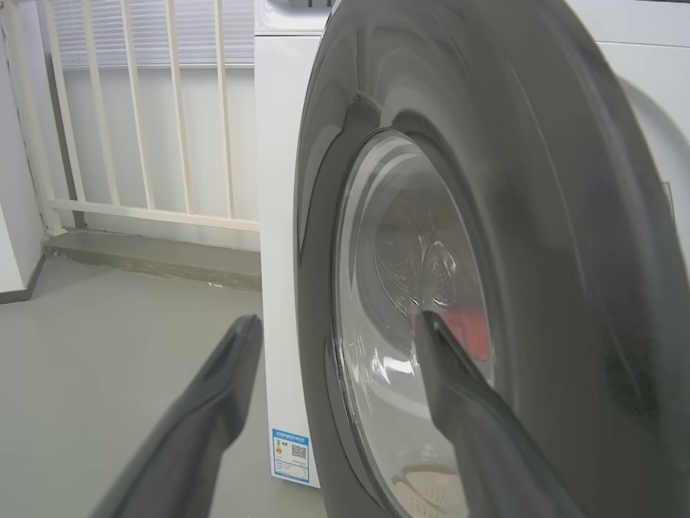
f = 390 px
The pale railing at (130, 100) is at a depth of 1182 millimetres.
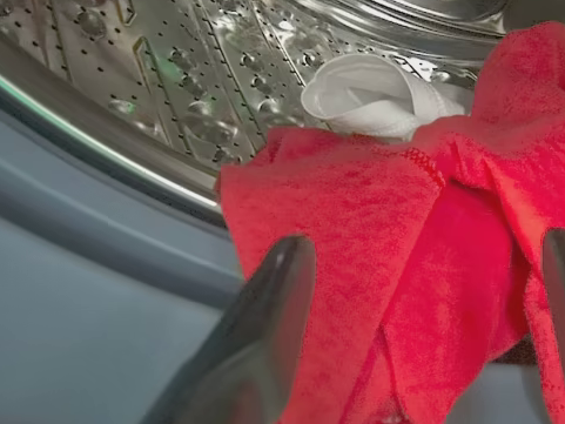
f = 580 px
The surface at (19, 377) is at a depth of 150 millimetres.
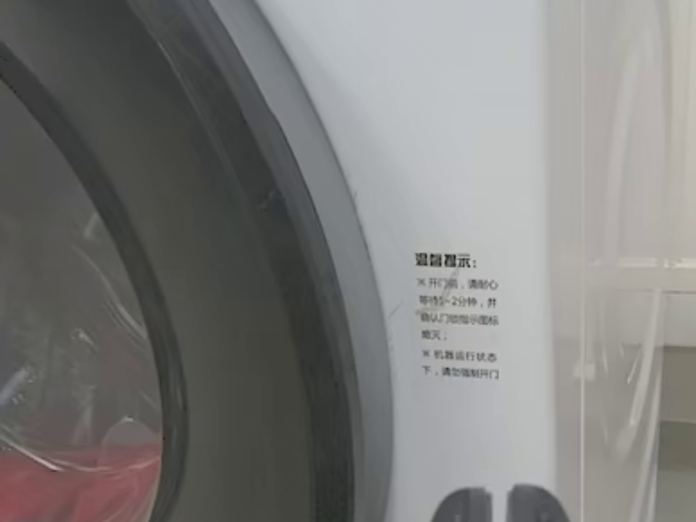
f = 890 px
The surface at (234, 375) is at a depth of 305 millimetres.
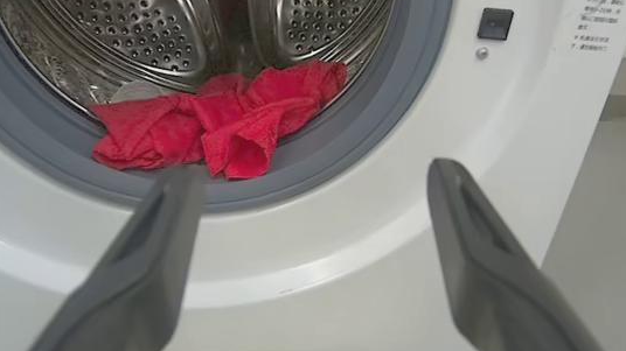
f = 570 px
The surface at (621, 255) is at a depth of 898 millimetres.
